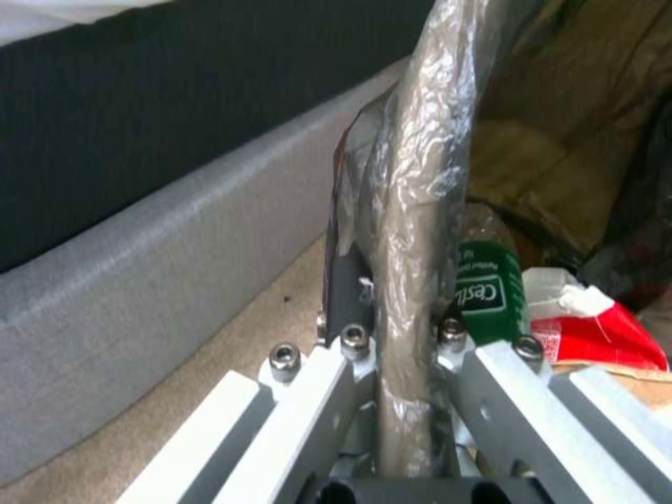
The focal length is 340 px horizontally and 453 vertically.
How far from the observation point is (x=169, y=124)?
316 millimetres

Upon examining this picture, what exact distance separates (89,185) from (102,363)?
159mm

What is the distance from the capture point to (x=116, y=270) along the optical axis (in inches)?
12.79

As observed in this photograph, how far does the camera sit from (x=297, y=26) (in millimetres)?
361

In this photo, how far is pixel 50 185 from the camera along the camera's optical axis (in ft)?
0.909

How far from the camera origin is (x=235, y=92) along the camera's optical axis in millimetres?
344

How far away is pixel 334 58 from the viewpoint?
40.9 centimetres

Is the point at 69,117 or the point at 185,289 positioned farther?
the point at 185,289

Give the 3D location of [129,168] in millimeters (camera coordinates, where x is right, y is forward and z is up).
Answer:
(-192, 313, 60)

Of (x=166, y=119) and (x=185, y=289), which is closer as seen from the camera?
(x=166, y=119)

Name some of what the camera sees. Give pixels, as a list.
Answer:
- green-labelled bottle (490, 289)
- red-and-white packet (601, 332)

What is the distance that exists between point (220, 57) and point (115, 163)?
4.71 inches

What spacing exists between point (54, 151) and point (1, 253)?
0.085 metres

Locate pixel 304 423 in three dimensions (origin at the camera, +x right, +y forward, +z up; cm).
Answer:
(-0.7, 7.4, -2.8)

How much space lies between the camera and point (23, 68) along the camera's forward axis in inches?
9.27

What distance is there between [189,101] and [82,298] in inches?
6.75

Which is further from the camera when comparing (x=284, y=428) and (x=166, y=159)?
(x=166, y=159)

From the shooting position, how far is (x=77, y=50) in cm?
24.9
